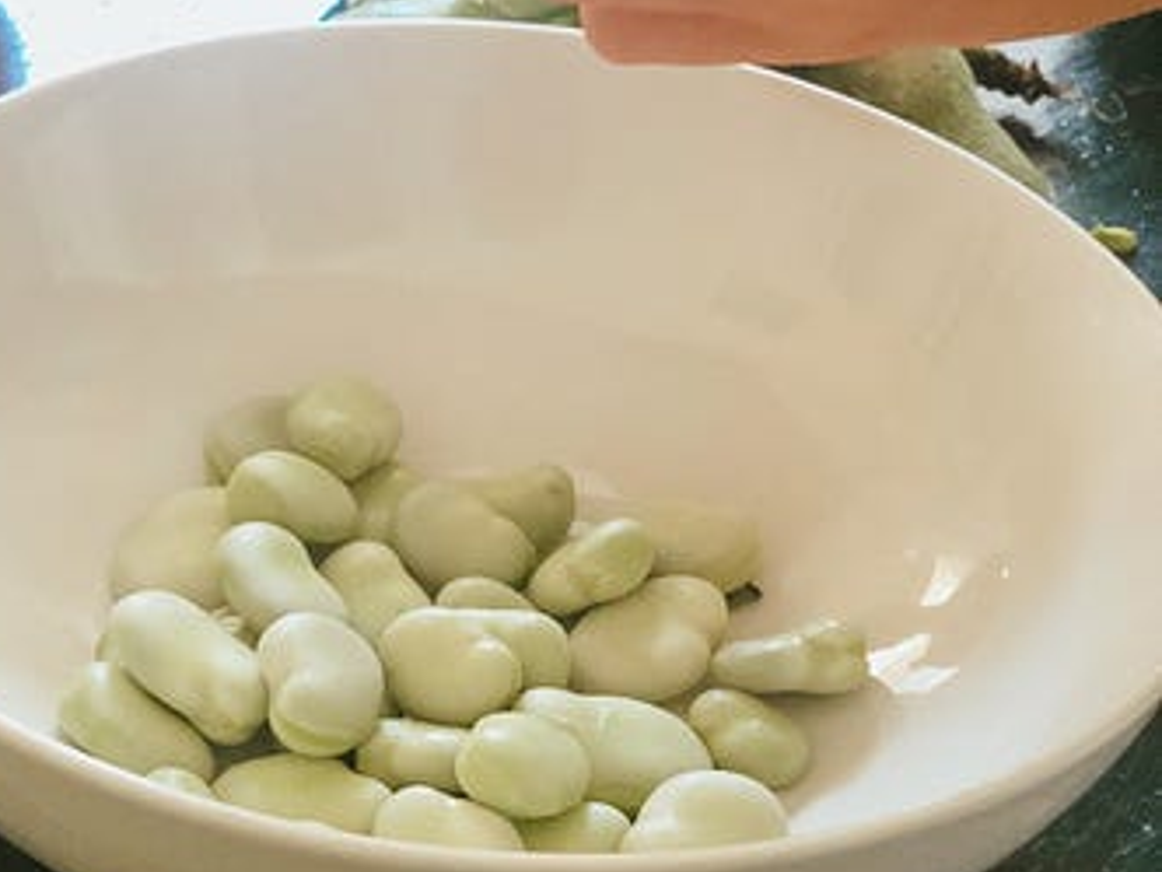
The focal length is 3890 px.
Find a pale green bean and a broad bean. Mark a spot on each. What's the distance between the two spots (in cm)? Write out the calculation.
Pale green bean: at (442, 821), depth ≈ 52.8 cm
Broad bean: at (621, 740), depth ≈ 55.0 cm
Gap across the image ≈ 2.8 cm
Depth gap = 55.0 − 52.8 = 2.2 cm
Distance = √(gap across the image² + depth gap²) = √(2.8² + 2.2²) = 3.6 cm
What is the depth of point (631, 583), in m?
0.588
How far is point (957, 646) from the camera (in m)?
0.583
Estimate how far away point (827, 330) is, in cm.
63.5
